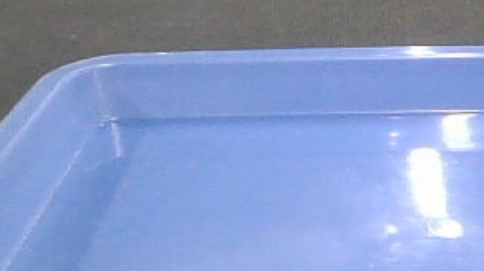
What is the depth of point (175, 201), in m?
0.358
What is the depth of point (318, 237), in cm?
32.9
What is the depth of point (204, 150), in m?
0.400
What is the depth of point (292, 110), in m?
0.432
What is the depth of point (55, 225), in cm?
34.2
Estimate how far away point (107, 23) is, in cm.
59.4
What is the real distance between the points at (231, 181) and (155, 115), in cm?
8.2
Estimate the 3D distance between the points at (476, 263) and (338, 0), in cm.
35.3
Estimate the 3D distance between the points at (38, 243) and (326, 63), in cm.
17.2
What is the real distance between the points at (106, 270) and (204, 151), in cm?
9.9
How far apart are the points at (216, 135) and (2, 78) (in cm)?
18.2
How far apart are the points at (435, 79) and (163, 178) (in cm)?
15.0
